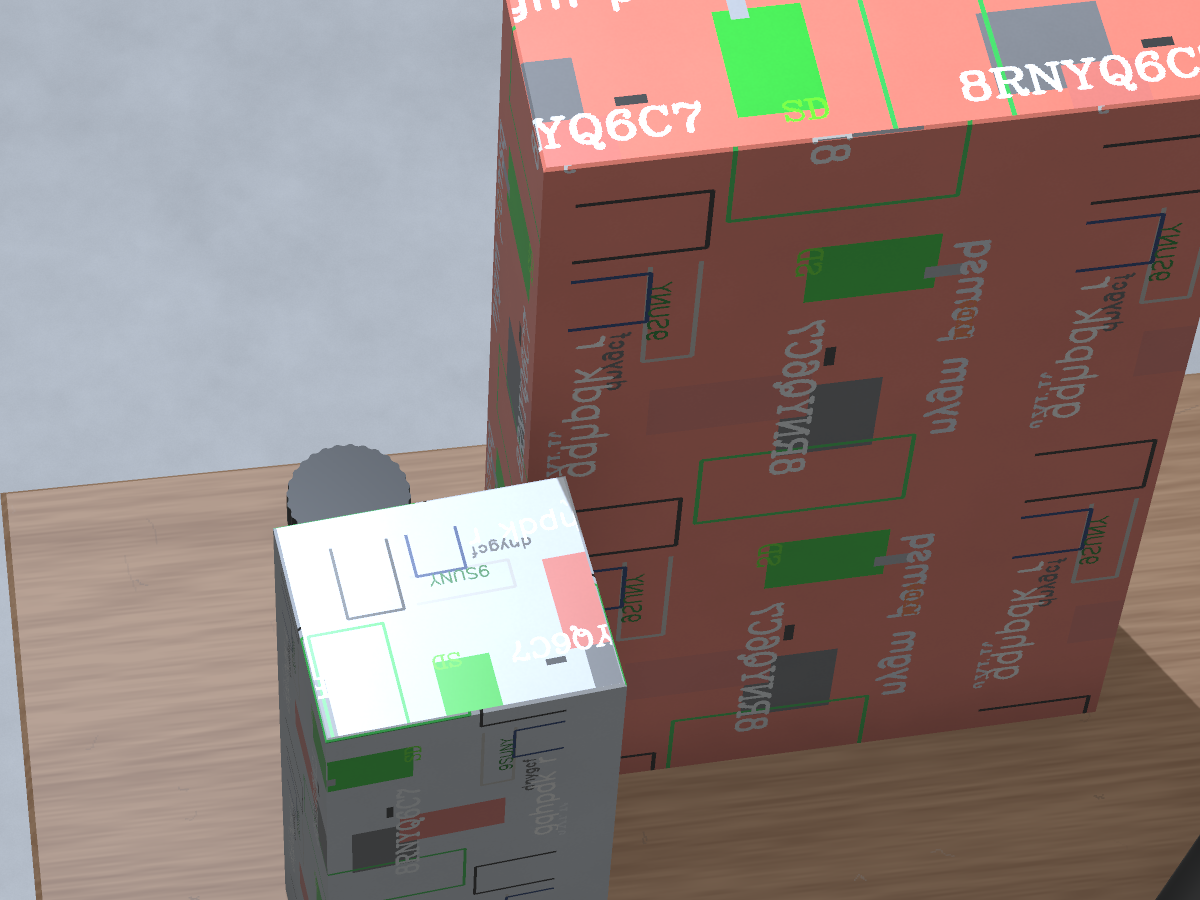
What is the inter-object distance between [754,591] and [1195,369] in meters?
1.278

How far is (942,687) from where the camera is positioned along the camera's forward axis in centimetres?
129.1

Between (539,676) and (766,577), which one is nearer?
(539,676)

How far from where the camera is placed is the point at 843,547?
121.7 centimetres

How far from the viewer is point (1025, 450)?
1.192 meters

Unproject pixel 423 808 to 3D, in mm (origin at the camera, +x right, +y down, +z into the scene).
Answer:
(-46, 94, 1116)

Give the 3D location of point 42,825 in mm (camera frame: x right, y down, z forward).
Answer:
(-168, 113, 1281)

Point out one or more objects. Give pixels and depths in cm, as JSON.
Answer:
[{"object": "box", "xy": [447, 702], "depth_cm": 108.5}]

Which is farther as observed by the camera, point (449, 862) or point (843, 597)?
point (843, 597)

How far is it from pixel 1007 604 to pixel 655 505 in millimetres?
134

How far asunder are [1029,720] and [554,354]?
272 mm

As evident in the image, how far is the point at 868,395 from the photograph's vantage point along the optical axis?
1.156m

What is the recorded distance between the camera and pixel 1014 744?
1.313 meters

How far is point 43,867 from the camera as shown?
127.3 centimetres

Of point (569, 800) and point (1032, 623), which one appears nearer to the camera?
point (569, 800)

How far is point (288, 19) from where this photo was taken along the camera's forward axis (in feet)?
8.498

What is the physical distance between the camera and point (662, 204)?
1.070 m

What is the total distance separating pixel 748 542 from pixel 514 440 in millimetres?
77
